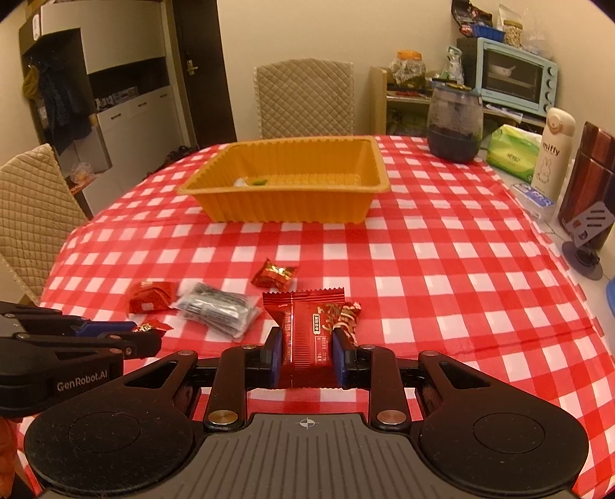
Query: Which one is more distant from the lens: the spot at pixel (x=72, y=169) or the spot at pixel (x=343, y=182)?
Result: I think the spot at pixel (x=72, y=169).
Query: How far is the spot at pixel (x=96, y=160) located from the spot at pixel (x=393, y=212)?
Result: roughly 241.9 cm
Query: Could you check which is nearer to the camera, the spot at pixel (x=378, y=449) or the spot at pixel (x=393, y=212)?
Result: The spot at pixel (x=378, y=449), it seems.
Query: I want to know how far the spot at pixel (x=391, y=306) is from the spot at pixel (x=378, y=449).
Result: approx 23.2 cm
Query: which of the spot at pixel (x=391, y=306) and the spot at pixel (x=549, y=226) does the camera see from farther away
Result: That's the spot at pixel (x=549, y=226).
Query: I need the actual distance from the spot at pixel (x=72, y=169) to the spot at pixel (x=343, y=182), not the on-screen one.
Result: Straight line: 235.6 cm.
Query: Say the depth of the spot at pixel (x=96, y=160).
Result: The camera is 175.9 cm from the spot at pixel (x=96, y=160).
